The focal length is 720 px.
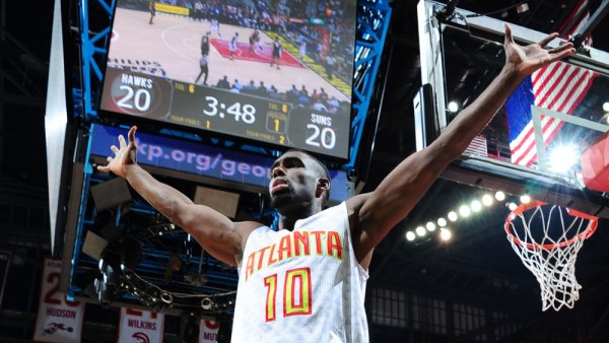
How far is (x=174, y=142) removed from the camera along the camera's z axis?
24.2 feet

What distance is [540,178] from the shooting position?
5.89 m

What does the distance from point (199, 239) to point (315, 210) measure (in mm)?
516

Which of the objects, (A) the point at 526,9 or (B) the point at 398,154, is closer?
(A) the point at 526,9

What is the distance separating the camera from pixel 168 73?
7.45m

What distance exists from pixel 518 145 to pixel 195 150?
10.5 ft

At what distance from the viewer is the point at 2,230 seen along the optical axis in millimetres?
15625

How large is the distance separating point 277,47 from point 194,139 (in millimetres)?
1458

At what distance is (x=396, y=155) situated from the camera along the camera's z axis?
42.6 feet

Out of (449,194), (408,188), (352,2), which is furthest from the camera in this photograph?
(449,194)

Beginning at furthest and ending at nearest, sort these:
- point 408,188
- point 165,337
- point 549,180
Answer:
point 165,337
point 549,180
point 408,188

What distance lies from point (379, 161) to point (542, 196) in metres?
7.28

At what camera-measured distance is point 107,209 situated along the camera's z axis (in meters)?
7.64

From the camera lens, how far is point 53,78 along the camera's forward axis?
8.26 metres

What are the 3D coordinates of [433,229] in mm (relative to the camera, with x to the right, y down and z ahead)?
(2450, 1105, 13711)

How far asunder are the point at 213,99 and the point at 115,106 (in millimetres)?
993

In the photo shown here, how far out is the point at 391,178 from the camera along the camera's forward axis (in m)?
2.60

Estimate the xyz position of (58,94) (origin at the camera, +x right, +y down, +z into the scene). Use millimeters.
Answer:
(-2572, -801, 7566)

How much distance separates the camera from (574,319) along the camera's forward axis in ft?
48.9

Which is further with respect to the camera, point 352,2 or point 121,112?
point 352,2

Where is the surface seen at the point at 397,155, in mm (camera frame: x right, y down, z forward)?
(1668, -283, 13008)

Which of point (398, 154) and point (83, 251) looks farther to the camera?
point (398, 154)

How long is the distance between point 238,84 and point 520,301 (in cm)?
1197
